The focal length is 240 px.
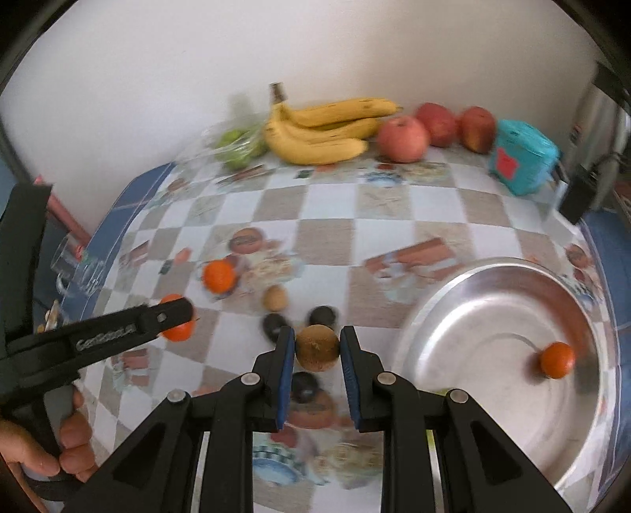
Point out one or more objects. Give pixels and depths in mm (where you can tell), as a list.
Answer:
- small orange fruit [557,360]
- round metal tray [473,300]: 182 mm
- small brown kiwi-like fruit [318,347]: 118 mm

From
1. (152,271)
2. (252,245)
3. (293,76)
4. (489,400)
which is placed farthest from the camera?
(293,76)

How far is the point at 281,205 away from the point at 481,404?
0.31m

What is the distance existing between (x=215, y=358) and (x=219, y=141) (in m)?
0.44

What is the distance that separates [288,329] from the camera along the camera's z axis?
0.386 feet

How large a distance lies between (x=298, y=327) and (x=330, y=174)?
215 mm

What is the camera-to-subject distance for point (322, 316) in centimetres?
20.1

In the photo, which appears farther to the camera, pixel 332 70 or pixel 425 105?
pixel 332 70

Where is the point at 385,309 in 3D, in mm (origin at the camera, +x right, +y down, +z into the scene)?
(64, 34, 209)

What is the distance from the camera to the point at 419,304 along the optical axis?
6.78 inches

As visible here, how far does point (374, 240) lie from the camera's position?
0.25 m

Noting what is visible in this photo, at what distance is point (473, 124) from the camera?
26.1 centimetres

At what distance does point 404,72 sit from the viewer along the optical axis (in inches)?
11.29

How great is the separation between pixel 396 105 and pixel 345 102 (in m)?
0.08

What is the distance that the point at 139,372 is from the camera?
0.741 ft

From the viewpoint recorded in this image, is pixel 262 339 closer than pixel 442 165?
Yes

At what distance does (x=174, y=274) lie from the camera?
0.29 m

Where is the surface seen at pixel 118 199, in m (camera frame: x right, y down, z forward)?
(-0.598, -0.220, 0.534)
